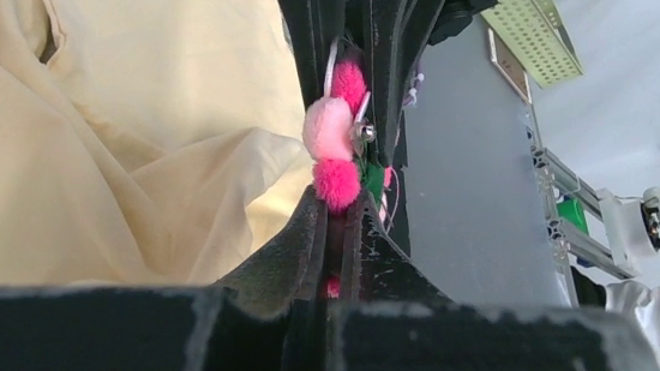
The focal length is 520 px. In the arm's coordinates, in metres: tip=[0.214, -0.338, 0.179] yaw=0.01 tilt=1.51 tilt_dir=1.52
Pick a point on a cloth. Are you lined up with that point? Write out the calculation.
Cloth: at (107, 165)
Where the gripper would land if lowered vertically: (208, 255)
Gap right in the image ≈ -0.023 m
Gap up in the image ≈ 0.052 m
Image right, in the arm's axes = (cos(yaw), sin(yaw)) = (cos(0.01), sin(0.01)) = (1.000, 0.010)
Image up, in the arm's axes = (-sin(yaw), cos(yaw)) = (-0.010, 1.000)
Move = gap right × image right + gap up × image up = -0.023 × (1.000, 0.010) + 0.052 × (-0.010, 1.000) = (-0.024, 0.052) m
New position = tip + move = (0.214, -0.338) + (-0.024, 0.052) = (0.190, -0.286) m
Length of the move = √((-0.024)² + 0.052²) = 0.057 m
Lined up (within 0.02 m)? 0.057 ≥ 0.02, so no
